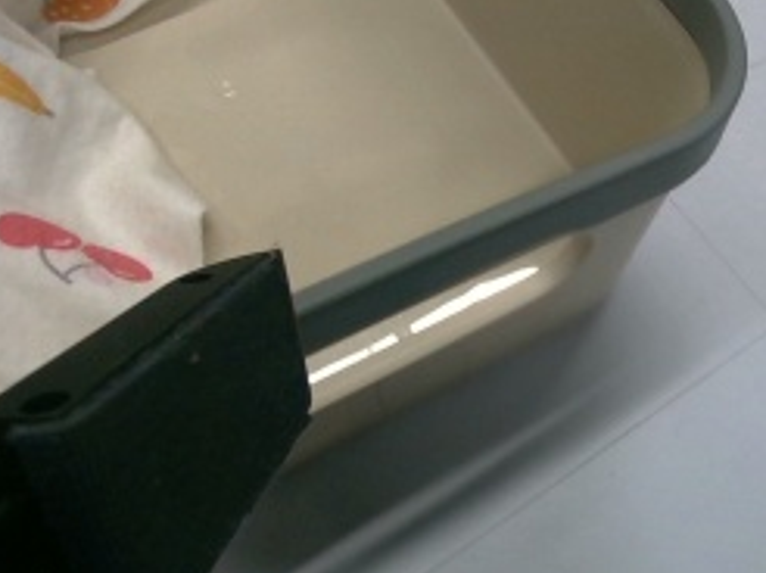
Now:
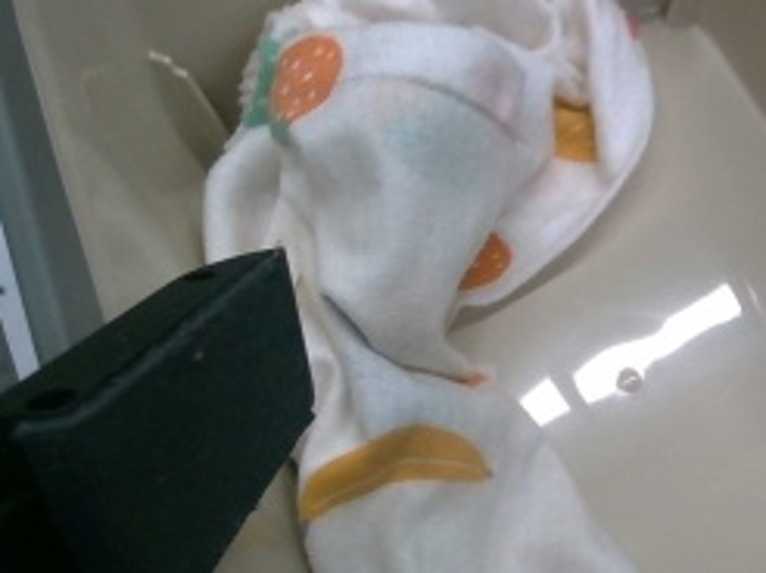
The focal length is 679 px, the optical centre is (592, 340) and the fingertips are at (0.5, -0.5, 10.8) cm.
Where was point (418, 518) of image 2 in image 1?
out of view
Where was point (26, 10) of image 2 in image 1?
out of view
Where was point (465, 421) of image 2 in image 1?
[9, 58]
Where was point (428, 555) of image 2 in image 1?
out of view
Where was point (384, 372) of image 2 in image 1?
out of view
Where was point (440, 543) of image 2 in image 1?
out of view
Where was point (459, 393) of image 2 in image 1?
[8, 42]
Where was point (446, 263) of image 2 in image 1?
out of view
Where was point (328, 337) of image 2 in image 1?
out of view
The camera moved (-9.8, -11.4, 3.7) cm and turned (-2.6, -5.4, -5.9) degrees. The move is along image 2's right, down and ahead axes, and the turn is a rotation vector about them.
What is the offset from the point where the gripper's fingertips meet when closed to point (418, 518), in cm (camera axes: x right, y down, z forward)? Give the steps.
In image 1: out of view, so can't triangulate
Depth ≈ 13.8 cm
Right of the camera = (x - centre x) * depth / focal length = (418 - 592) * 13.8 / 679 = -3.5 cm
Down from the camera = (y - centre y) * depth / focal length = (518 - 340) * 13.8 / 679 = 3.6 cm
Offset = (right, down, depth) - fingertips = (-3.5, 3.6, 13.8) - (0.5, -0.5, 10.8) = (-4.0, 4.1, 3.0) cm
If I closed now, would that point be between the fingertips? no
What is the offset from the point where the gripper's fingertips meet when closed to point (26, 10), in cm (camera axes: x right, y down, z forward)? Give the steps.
In image 1: out of view, so can't triangulate
Depth ≈ 12.2 cm
Right of the camera = (x - centre x) * depth / focal length = (26 - 592) * 12.2 / 679 = -10.2 cm
Down from the camera = (y - centre y) * depth / focal length = (10 - 340) * 12.2 / 679 = -5.9 cm
Offset = (right, down, depth) - fingertips = (-10.2, -5.9, 12.2) - (0.5, -0.5, 10.8) = (-10.7, -5.4, 1.4) cm
If I closed now, would that point be between the fingertips? no
